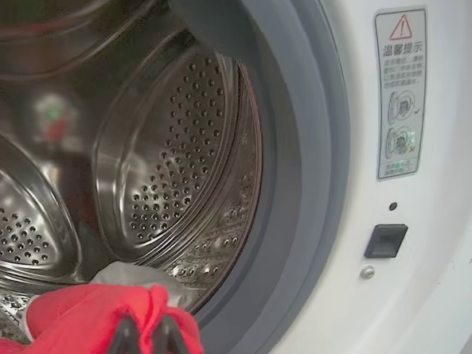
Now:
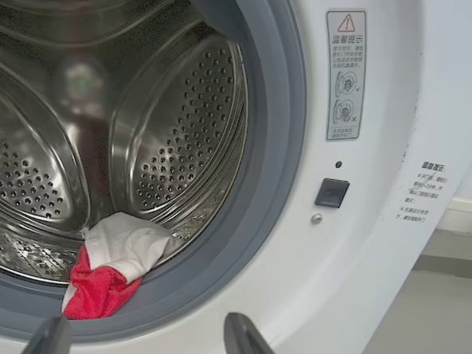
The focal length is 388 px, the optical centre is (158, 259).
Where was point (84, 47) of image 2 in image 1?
[52, 76]
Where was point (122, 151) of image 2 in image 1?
[109, 185]
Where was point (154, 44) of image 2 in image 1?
[132, 62]
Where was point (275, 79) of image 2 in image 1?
[311, 113]
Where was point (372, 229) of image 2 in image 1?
[439, 279]
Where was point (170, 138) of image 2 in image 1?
[160, 163]
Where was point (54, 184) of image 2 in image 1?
[37, 228]
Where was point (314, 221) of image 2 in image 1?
[364, 276]
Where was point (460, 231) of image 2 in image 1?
hidden
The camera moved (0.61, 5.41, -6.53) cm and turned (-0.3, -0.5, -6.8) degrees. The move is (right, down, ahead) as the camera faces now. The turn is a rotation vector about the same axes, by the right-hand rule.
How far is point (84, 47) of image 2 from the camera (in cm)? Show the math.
In image 1: (52, 76)
Lens distortion: small
Corrected for the turn = (52, 76) rotated by (0.3, 0.5, 6.8) degrees = (78, 63)
Parallax in y = 63 - 47 = 16 px
Pixels from centre = 63 - 259 = -196 px
Depth = (focal length * move down - pixels from centre * move ahead) / parallax = (388 * 5.41 - (-196) * (-6.53)) / 16 = (2099.08 - 1279.88) / 16 = 819.2 / 16 = 51.2 cm
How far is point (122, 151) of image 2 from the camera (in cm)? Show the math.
In image 1: (109, 185)
Lens distortion: small
Corrected for the turn = (109, 185) rotated by (0.3, 0.5, 6.8) degrees = (122, 178)
Parallax in y = 178 - 151 = 27 px
Pixels from centre = 178 - 259 = -81 px
Depth = (focal length * move down - pixels from centre * move ahead) / parallax = (388 * 5.41 - (-81) * (-6.53)) / 27 = (2099.08 - 528.93) / 27 = 1570.15 / 27 = 58.2 cm
